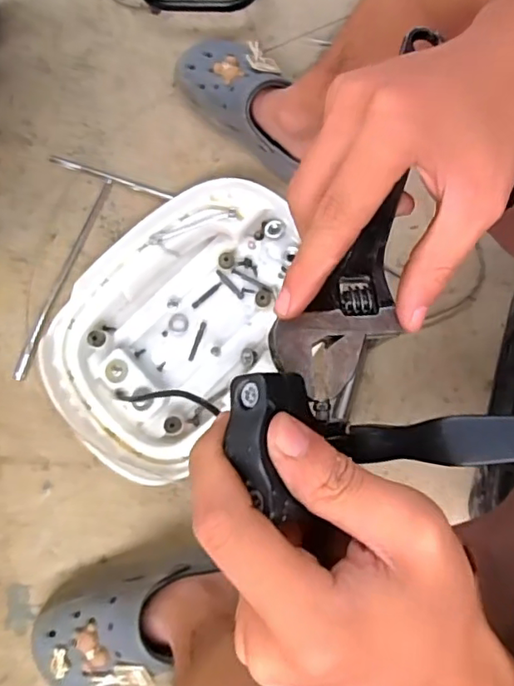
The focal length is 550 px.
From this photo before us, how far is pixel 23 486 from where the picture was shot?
72.8 centimetres

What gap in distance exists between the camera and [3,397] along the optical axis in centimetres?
73.1

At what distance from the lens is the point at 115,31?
74.0 centimetres

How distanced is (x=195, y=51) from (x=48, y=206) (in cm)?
27.9

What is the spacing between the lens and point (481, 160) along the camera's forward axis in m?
0.200

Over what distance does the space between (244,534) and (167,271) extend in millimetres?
561

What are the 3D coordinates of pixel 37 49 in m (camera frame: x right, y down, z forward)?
(-0.304, -0.419, 0.744)

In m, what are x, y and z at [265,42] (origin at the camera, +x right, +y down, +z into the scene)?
(0.013, -0.425, 0.713)

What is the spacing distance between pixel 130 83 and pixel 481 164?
0.664 metres

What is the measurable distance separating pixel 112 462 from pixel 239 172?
0.387 meters

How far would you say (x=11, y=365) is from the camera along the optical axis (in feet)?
2.371

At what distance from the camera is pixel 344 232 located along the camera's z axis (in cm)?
20.4

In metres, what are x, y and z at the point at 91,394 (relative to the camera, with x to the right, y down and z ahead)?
(-0.194, 0.048, 0.708)

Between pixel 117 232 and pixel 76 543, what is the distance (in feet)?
1.226

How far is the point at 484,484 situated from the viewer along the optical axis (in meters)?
0.620

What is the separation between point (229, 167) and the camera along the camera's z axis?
2.350ft

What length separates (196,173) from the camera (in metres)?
0.721
